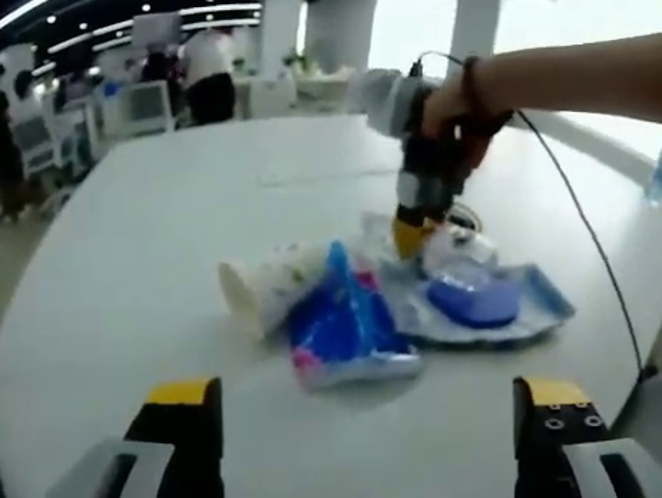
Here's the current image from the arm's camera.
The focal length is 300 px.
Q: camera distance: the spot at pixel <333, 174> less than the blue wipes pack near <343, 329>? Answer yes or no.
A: no
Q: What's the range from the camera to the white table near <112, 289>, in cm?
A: about 29.3 cm
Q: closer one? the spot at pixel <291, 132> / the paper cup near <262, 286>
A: the paper cup near <262, 286>
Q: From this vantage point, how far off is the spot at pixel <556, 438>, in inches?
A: about 2.2 in
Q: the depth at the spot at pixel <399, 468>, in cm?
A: about 16.5 cm
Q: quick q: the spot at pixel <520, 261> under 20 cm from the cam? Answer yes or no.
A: no
